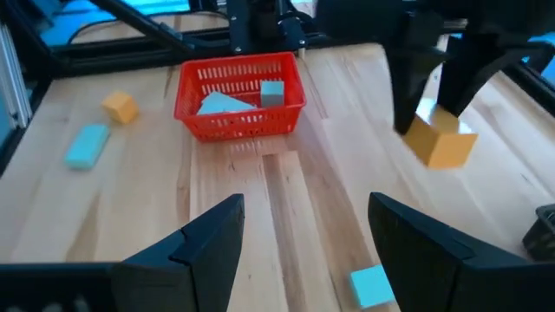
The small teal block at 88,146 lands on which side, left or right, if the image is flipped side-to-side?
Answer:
right
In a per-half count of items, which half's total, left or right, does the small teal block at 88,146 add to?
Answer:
left
